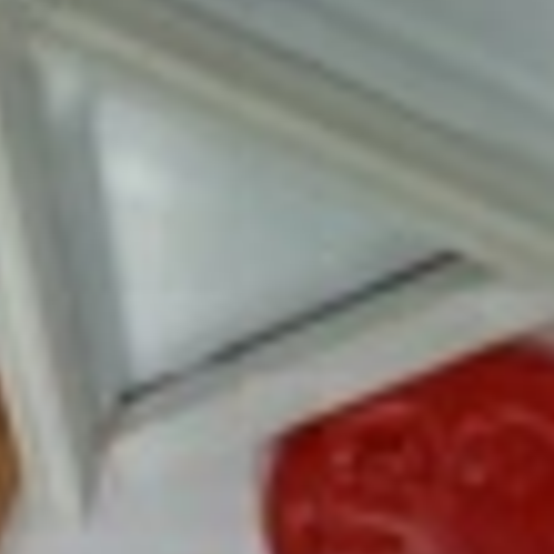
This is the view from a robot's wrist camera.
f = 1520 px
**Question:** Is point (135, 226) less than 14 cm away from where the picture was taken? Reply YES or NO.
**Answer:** NO.

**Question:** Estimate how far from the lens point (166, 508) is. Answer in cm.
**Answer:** The range from the camera to point (166, 508) is 24.3 cm.

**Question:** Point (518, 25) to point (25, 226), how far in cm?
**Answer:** Straight-line distance, point (518, 25) to point (25, 226): 6.4 cm.

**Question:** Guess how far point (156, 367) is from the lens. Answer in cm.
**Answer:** The distance from the camera to point (156, 367) is 22.1 cm.

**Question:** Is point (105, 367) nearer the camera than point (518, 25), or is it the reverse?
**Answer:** Of point (105, 367) and point (518, 25), the shallower in depth is point (518, 25).

